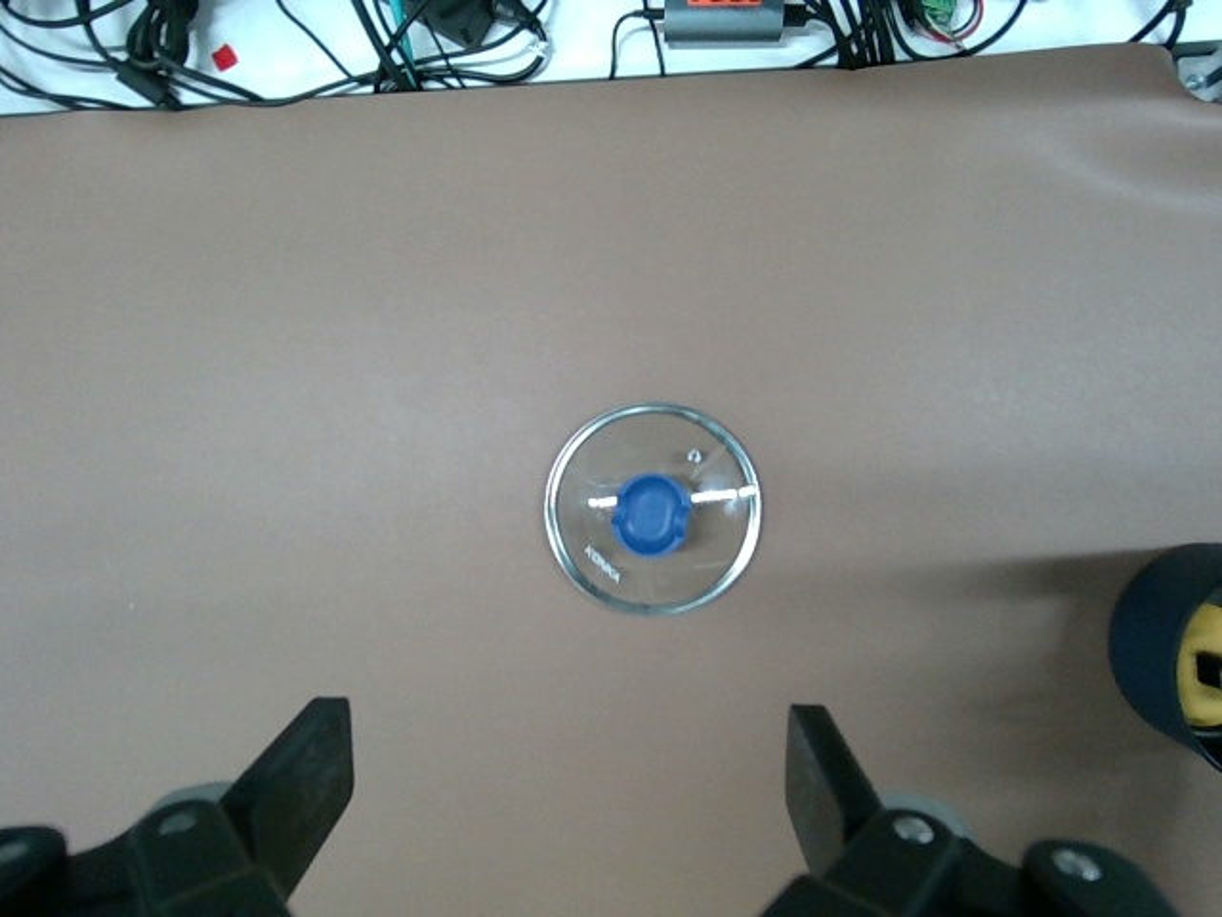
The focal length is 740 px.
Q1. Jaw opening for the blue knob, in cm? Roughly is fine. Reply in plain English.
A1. The blue knob has a width of 5 centimeters.

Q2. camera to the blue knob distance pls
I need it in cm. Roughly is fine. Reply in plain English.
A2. The range from the camera to the blue knob is 54 centimeters.

